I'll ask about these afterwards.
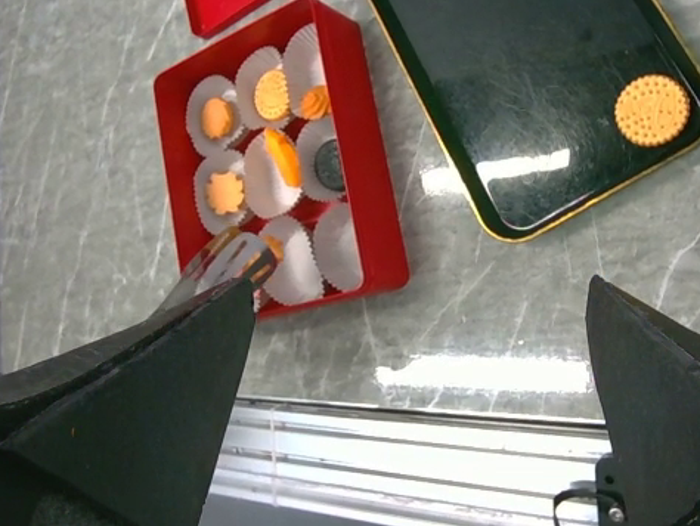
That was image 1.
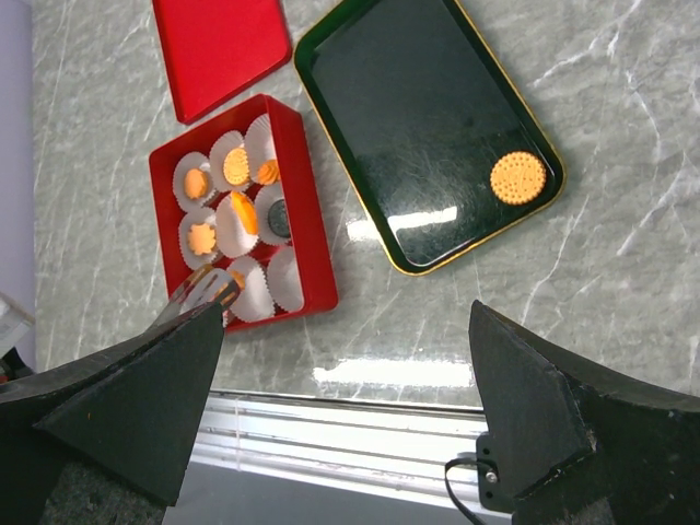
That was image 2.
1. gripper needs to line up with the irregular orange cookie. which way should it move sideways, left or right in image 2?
Right
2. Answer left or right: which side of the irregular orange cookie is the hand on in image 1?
Left
